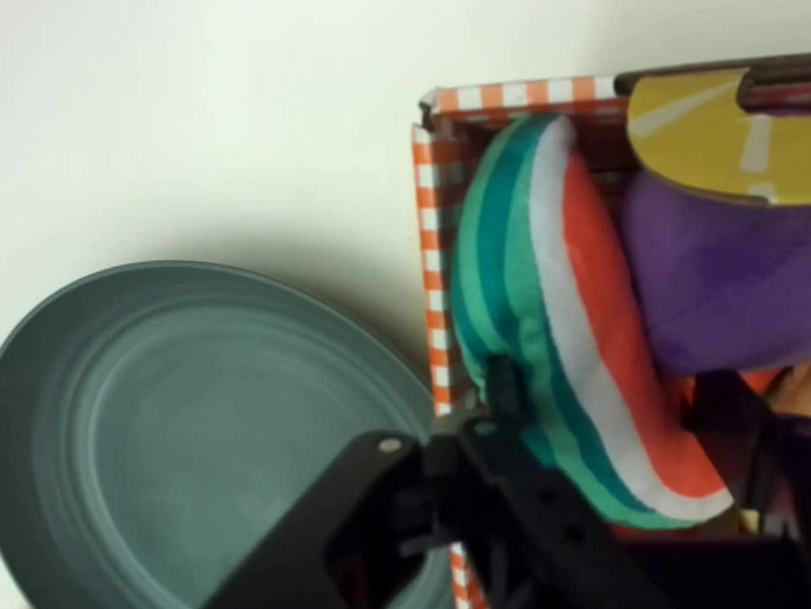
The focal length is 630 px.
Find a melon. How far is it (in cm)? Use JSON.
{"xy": [535, 285], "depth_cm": 13.6}
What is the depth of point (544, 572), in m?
0.083
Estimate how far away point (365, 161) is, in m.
0.263
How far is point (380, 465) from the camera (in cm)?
11.1
